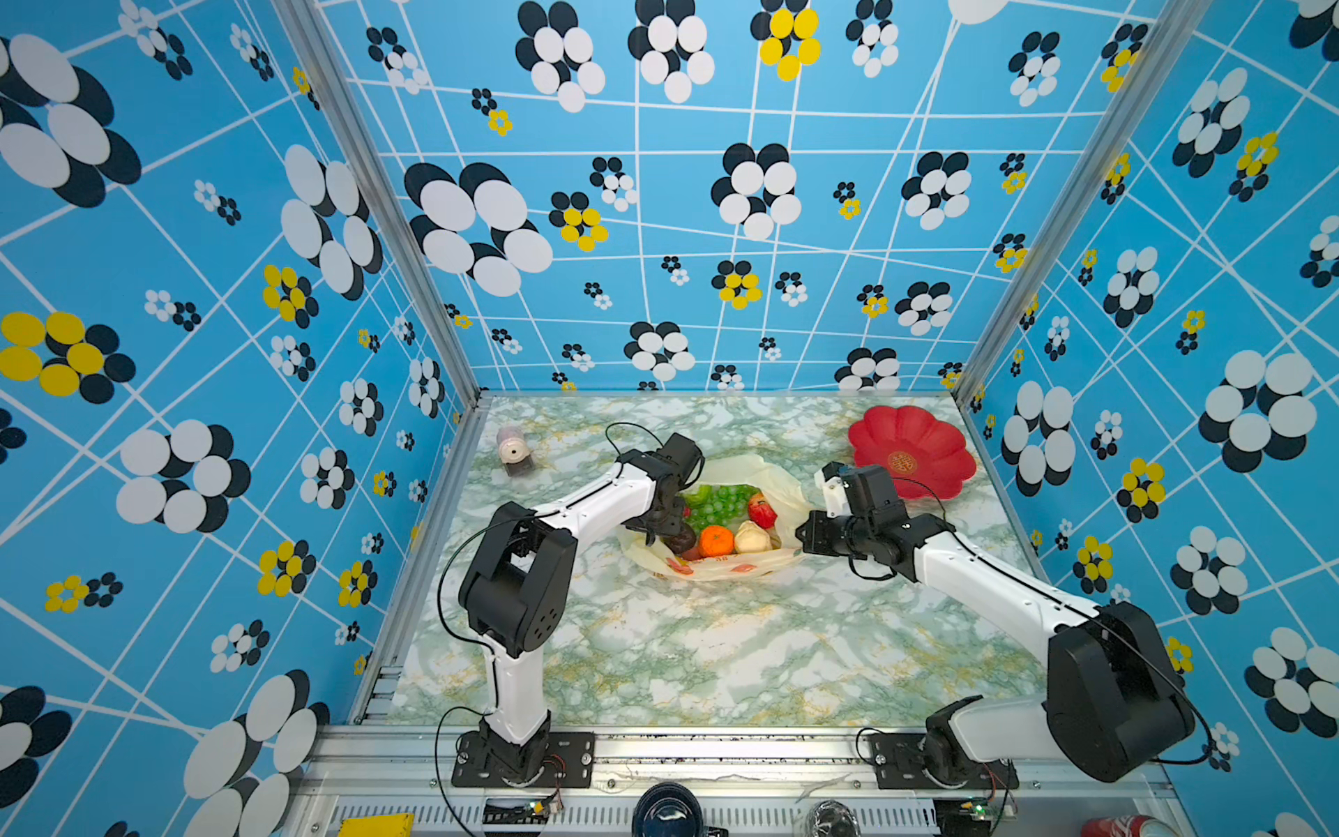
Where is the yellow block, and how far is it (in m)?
(383, 824), 0.695 m
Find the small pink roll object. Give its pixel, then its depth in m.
(513, 445), 1.029 m
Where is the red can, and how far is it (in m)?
(1125, 825), 0.623 m
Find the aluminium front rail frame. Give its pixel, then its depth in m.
(752, 786), 0.737 m
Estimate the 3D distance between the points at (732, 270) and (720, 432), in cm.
34.9
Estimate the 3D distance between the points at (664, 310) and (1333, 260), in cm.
92.1
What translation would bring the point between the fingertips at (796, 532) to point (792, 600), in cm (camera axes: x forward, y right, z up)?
2.1, -0.3, -12.5
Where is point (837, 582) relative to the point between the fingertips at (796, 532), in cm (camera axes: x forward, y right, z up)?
4.0, 8.3, -9.7
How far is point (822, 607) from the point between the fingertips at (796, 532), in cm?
14.2
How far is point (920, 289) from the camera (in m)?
1.051
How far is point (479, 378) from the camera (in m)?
1.242
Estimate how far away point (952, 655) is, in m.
0.851
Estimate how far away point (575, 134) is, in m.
0.830
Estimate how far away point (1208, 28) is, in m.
0.687
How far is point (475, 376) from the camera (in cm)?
123.3
